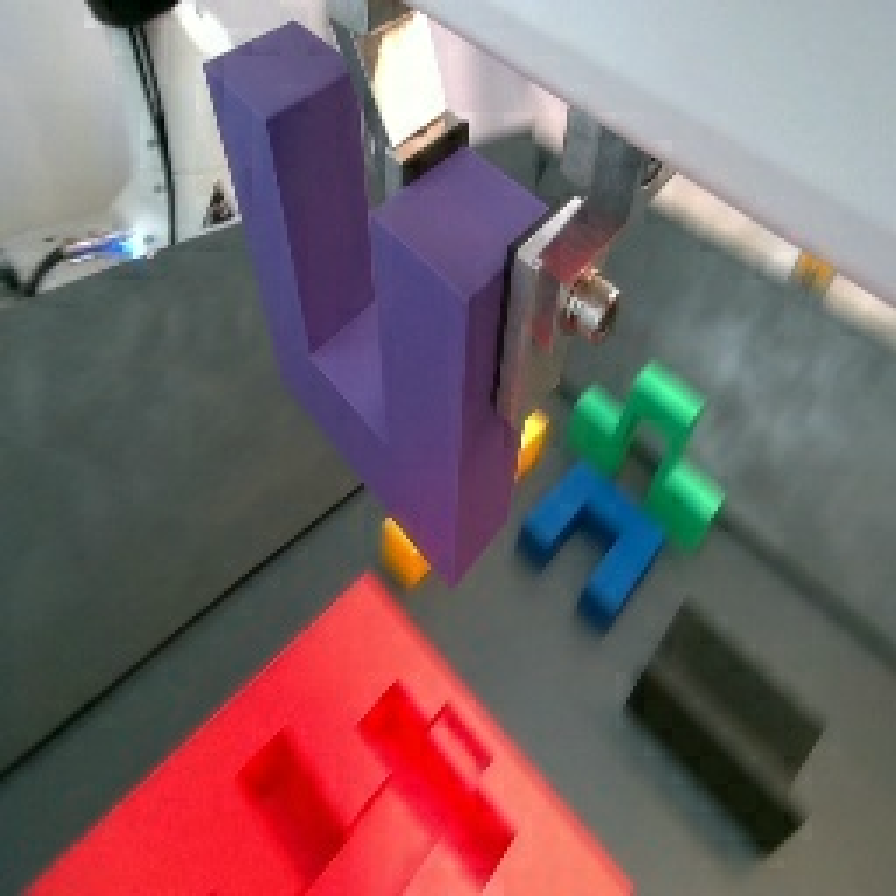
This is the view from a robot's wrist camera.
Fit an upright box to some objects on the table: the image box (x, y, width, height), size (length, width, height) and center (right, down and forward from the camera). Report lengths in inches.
1. black plastic block: [626, 606, 196, 244]; [4.6, 3.4, 1.9]; [8.4, 6.1, 16.7] in
2. blue U-shaped block: [518, 462, 147, 168]; [4.1, 3.9, 1.2]; [5.3, 2.7, 20.4] in

